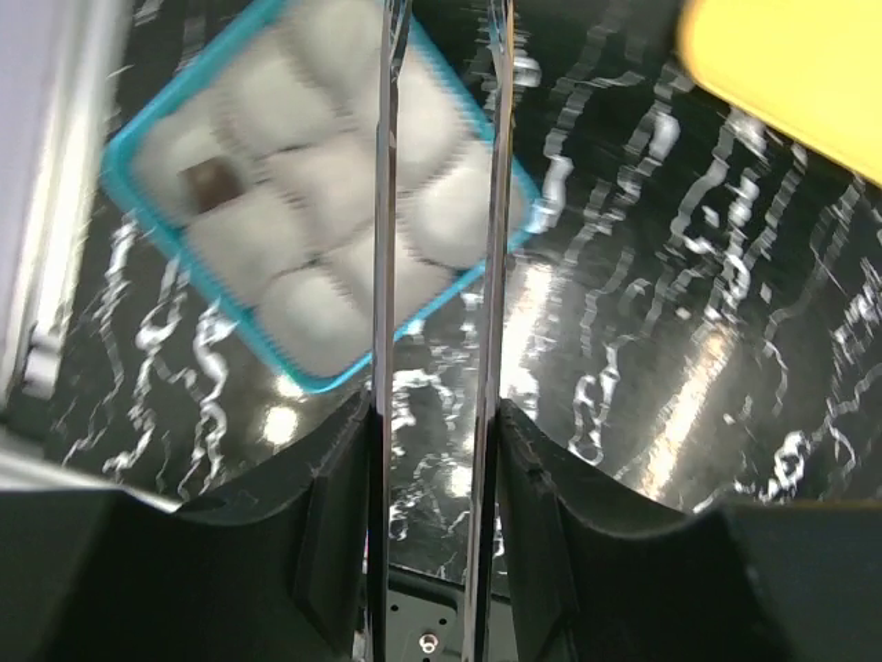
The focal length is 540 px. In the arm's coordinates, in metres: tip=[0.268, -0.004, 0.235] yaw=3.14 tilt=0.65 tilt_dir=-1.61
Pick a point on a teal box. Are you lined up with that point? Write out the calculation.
Teal box: at (320, 384)
Where the gripper would land, going straight down: (431, 299)
Offset right in the picture ≈ -0.070 m
Offset up in the picture ≈ -0.052 m
Picture right, in the arm's axes = (cos(yaw), sin(yaw)) = (cos(3.14), sin(3.14)) = (-1.000, 0.002)
Picture up, in the arm's axes = (-sin(yaw), cos(yaw)) = (-0.002, -1.000)
Move = offset right * picture right + offset up * picture up = -0.070 * (-1.000, 0.002) + (-0.052) * (-0.002, -1.000) = (0.070, 0.052) m
Target = tip + move = (0.268, -0.004) + (0.070, 0.052) = (0.338, 0.048) m
Distance to move = sqrt(0.070^2 + 0.052^2) = 0.087 m
Lined up (within 0.02 m)? 0.087 >= 0.02, so no
